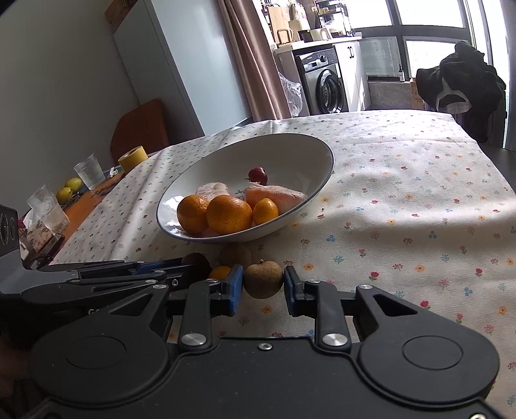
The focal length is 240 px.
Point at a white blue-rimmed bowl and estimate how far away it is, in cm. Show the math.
Pixel: (317, 151)
Edge pixels: (157, 225), (334, 156)
Span in pixels = sqrt((334 - 157)**2 + (225 - 156)**2) = 190 px
Real span ~ 19.0 cm
Depth = focal length * real span / span in pixels = 240 * 19.0 / 190 = 24.0 cm
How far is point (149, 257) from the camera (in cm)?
25.1
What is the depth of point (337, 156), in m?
0.305
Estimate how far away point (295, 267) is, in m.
0.188
